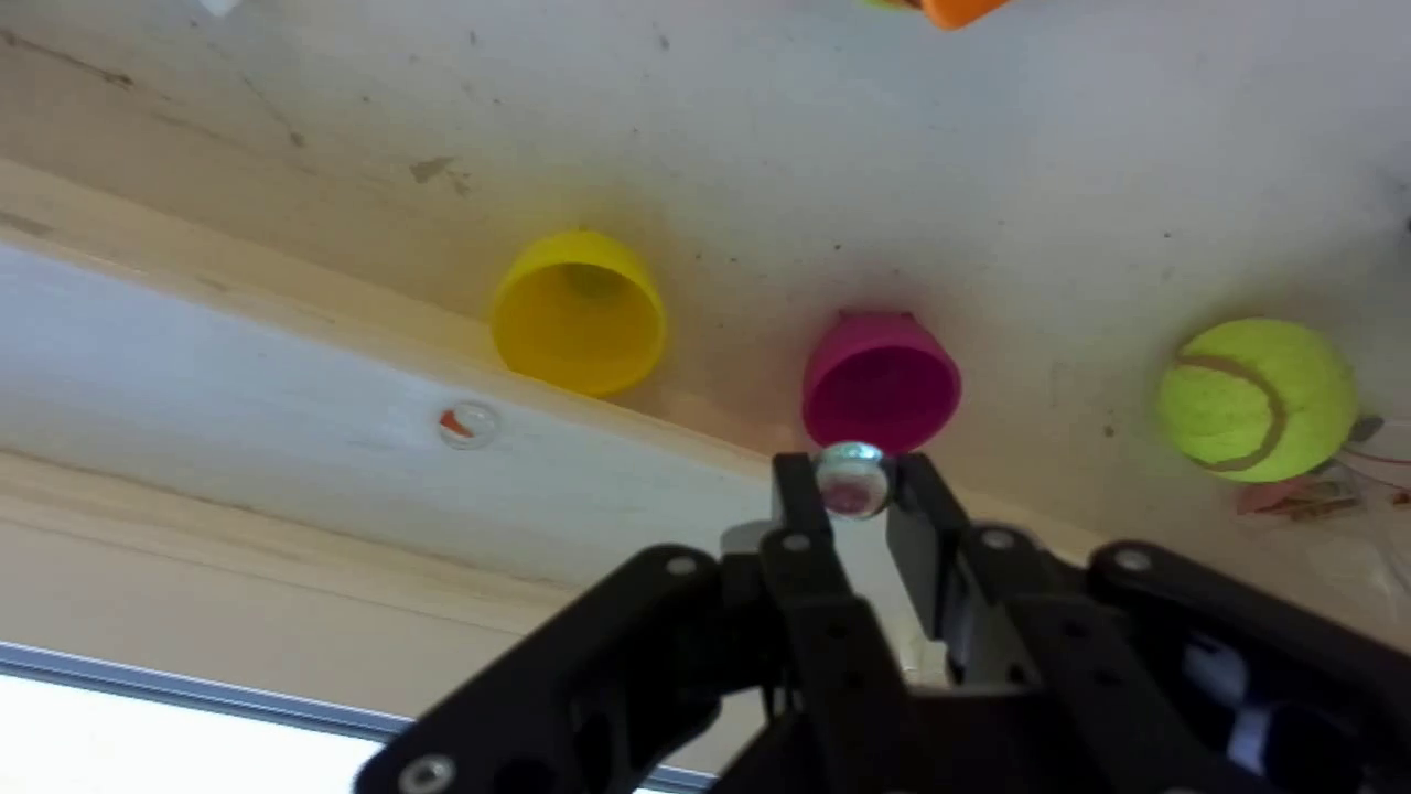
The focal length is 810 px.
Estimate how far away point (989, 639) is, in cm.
11.0
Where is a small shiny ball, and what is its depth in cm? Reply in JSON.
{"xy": [850, 497], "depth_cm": 17.0}
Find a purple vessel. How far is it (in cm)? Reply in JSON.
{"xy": [878, 382], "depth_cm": 32.4}
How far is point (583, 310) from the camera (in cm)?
29.5
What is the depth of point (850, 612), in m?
0.102
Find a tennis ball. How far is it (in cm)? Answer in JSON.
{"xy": [1256, 399], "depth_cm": 28.6}
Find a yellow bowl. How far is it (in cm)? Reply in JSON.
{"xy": [578, 321], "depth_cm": 29.4}
